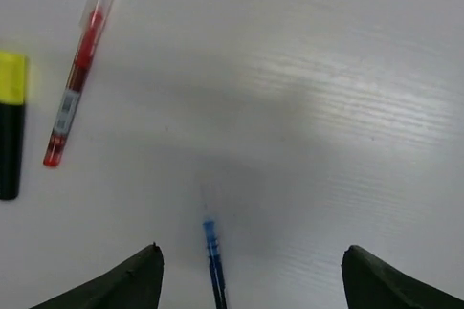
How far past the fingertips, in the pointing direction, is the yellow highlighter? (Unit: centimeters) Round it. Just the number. 13
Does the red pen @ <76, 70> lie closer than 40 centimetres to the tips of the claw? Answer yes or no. yes
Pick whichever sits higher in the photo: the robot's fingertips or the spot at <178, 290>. the robot's fingertips
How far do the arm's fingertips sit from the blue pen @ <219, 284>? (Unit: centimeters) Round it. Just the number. 14
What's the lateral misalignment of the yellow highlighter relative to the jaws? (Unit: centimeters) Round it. left by 17
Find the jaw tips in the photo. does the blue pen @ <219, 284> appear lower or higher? lower
